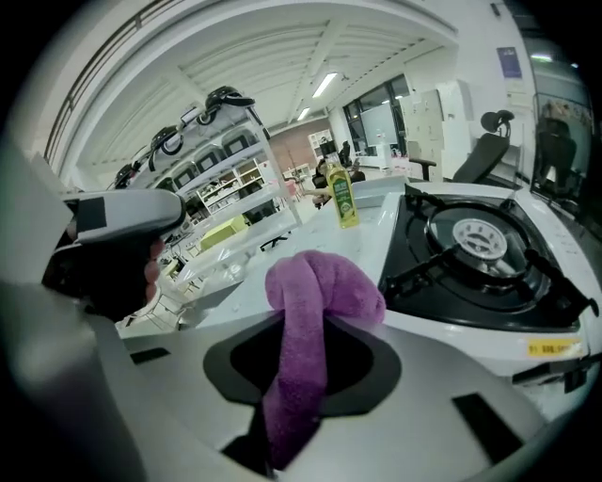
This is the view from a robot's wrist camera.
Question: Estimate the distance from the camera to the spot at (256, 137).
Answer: roughly 107.0 cm

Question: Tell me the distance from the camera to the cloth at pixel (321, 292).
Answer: roughly 9.6 cm

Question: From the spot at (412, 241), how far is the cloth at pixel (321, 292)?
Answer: roughly 12.5 cm

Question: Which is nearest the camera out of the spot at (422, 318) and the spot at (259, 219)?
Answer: the spot at (422, 318)

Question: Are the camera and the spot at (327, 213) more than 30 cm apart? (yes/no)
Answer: yes

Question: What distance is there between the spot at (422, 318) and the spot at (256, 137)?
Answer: roughly 149.8 cm

